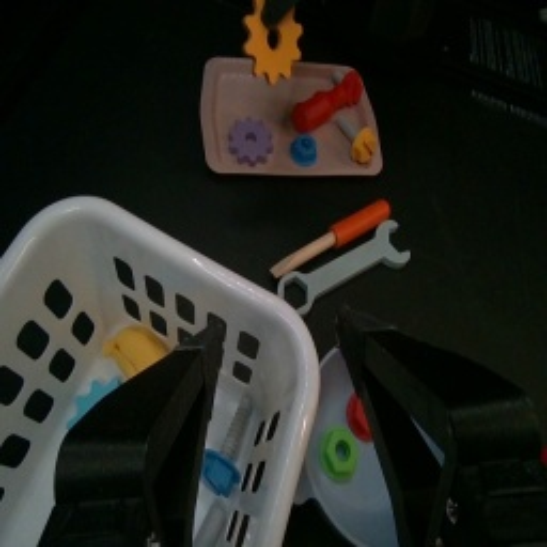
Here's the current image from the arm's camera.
Any purple gear in view?
yes
How far is the orange handle seen at (342, 240) from where the picture was taken, in centimeters?
33.0 cm
